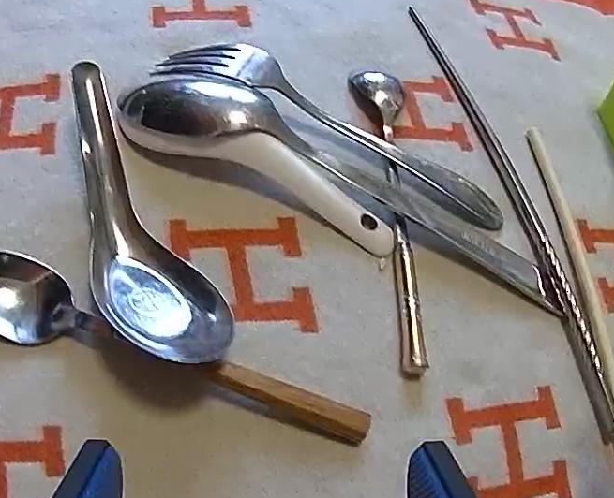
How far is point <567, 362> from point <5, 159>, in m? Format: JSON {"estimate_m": 0.23}
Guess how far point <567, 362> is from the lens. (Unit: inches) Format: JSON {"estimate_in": 8}
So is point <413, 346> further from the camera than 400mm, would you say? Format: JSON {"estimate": false}
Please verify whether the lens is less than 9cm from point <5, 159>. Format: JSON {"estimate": false}
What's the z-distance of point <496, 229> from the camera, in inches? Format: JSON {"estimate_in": 9}
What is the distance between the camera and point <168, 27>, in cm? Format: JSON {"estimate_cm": 25}
